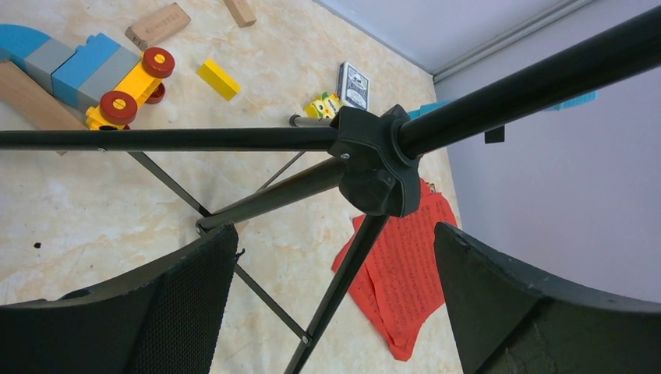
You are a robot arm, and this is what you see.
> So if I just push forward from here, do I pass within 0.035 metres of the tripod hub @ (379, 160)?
yes
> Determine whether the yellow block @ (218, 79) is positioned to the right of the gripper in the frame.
no
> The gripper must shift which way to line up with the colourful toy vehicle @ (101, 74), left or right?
I'm going with left.
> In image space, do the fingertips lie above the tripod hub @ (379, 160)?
No.
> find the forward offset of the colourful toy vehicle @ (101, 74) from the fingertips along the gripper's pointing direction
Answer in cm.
The colourful toy vehicle @ (101, 74) is 18.3 centimetres ahead.
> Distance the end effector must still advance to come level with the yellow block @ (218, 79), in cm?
27.8 centimetres or so.
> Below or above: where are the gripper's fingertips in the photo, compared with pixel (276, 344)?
In the photo, the gripper's fingertips are above pixel (276, 344).
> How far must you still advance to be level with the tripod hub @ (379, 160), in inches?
About 1.2 inches along the axis.
